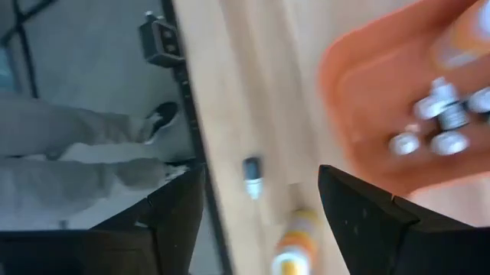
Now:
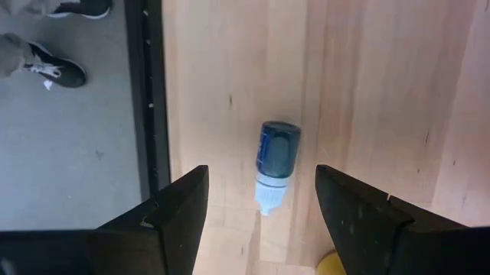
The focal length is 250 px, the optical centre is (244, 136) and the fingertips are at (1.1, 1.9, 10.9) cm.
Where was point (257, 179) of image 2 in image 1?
[245, 182]
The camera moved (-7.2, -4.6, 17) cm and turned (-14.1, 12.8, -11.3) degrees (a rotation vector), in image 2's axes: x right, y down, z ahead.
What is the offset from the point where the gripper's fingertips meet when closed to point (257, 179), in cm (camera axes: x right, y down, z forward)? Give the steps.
Same point in image 1: (245, 182)
Lens distortion: small
Corrected for the turn = (245, 182) rotated by (14.1, -12.8, 11.3) degrees = (186, 114)
Disparity in x = 186 - 257 = -71 px
Pixels from centre = 186 - 244 = -58 px
Depth = (focal length * move right - pixels from centre * move ahead) / disparity = (250 * (-7.2) - (-58) * 17) / (-71) = (-1800 - (-986)) / (-71) = -814 / (-71) = 11.5 cm
Right of the camera = (x - centre x) * depth / focal length = (257 - 244) * 11.5 / 250 = 0.6 cm
Down from the camera = (y - centre y) * depth / focal length = (179 - 136) * 11.5 / 250 = 2.0 cm
Offset = (right, down, depth) - fingertips = (0.6, 2.0, 11.5) - (1.1, 1.9, 10.9) = (-0.5, 0.1, 0.6) cm
Between the fingers? maybe
